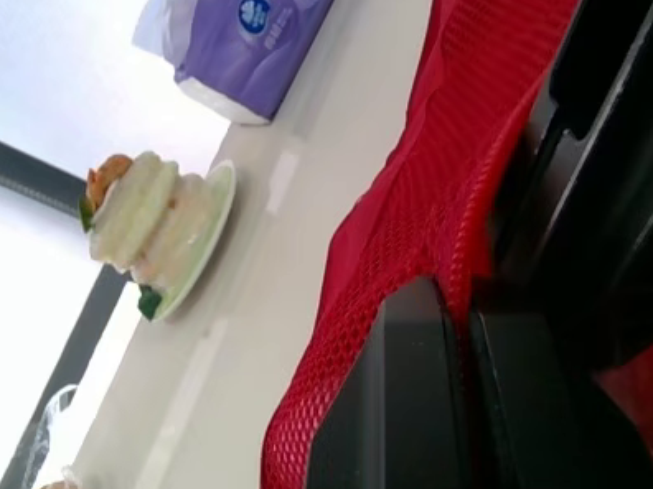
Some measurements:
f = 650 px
delta depth the spot at pixel [43, 204] vs the spot at pixel [215, 236]? In meters, please. A rough figure will do. -> 0.29 metres
How far back from the lens is the spot at pixel [18, 323]? In meters, please. A rough figure will do. -> 0.68 metres
Does the gap between the lens and the spot at pixel [233, 66] exceed 0.93 metres? True or false? -> false
camera to the spot at pixel [521, 341] distance pls
In meters, please. A rough figure will do. -> 0.07 metres
Which object lies further away from the lens, the spot at pixel [432, 277] or the spot at pixel [192, 226]? -> the spot at pixel [192, 226]
Estimate the real-world distance between the spot at pixel [192, 226] and the spot at pixel [43, 204]. In meters, please. A rough figure will do. -> 0.36 metres
